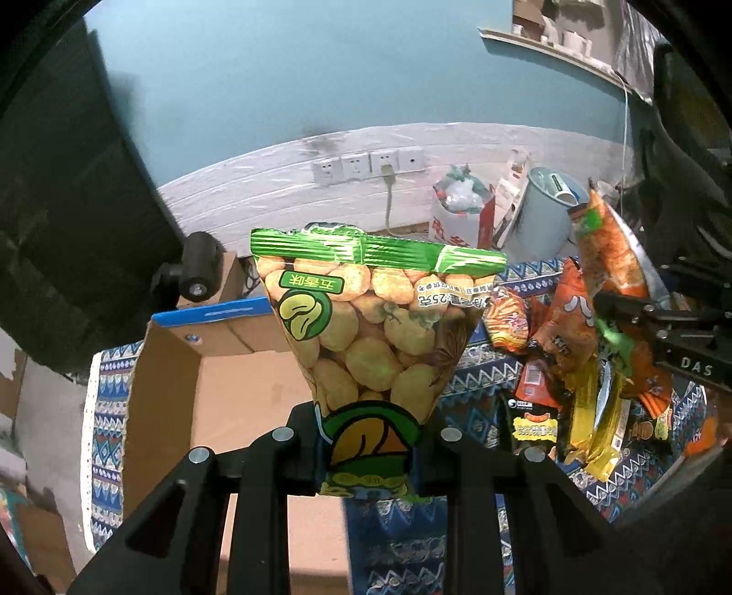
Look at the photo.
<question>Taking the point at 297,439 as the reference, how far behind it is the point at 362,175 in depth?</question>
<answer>~71.4cm</answer>
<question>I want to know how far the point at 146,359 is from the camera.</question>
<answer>~24.6cm</answer>
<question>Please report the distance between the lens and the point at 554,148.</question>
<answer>~72.9cm</answer>
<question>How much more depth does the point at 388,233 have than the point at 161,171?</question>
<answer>~36.6cm</answer>
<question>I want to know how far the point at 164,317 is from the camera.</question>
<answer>~26.9cm</answer>
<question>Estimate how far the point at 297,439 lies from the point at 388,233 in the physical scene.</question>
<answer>~96.0cm</answer>
